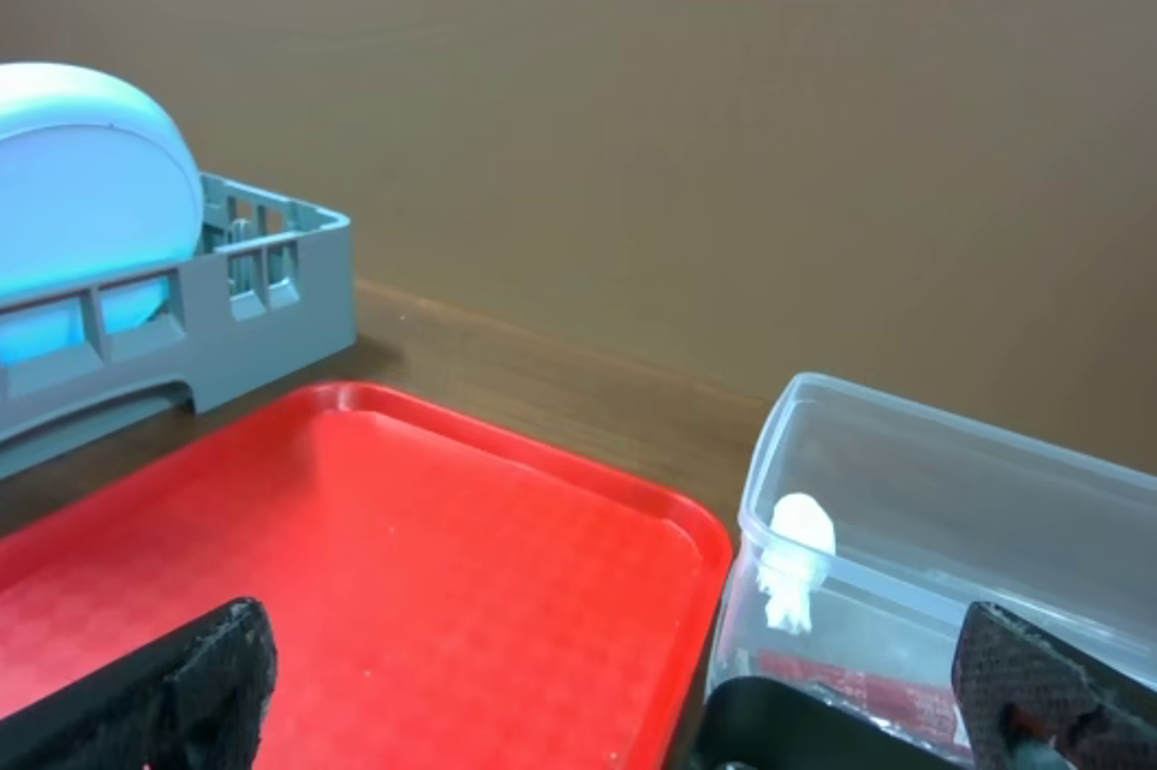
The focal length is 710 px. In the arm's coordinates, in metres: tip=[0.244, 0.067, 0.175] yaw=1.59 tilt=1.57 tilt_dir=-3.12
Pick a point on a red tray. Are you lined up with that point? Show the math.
Red tray: at (359, 554)
Spot straight below the gripper: below the picture
Error right in the picture ≈ -0.100 m
Error up in the picture ≈ 0.216 m
Picture right, in the arm's axes = (cos(yaw), sin(yaw)) = (cos(1.59), sin(1.59)) = (-0.019, 1.000)
Picture up, in the arm's axes = (-sin(yaw), cos(yaw)) = (-1.000, -0.019)
Move = error right · picture right + error up · picture up = -0.100 · (-0.019, 1.000) + 0.216 · (-1.000, -0.019) = (-0.214, -0.104) m
Goal = tip + move = (0.244, 0.067) + (-0.214, -0.104) = (0.030, -0.037) m
Distance to move = √((-0.214)² + (-0.104)²) = 0.238 m
Lined up (within 0.02 m)? 0.238 ≥ 0.02, so no
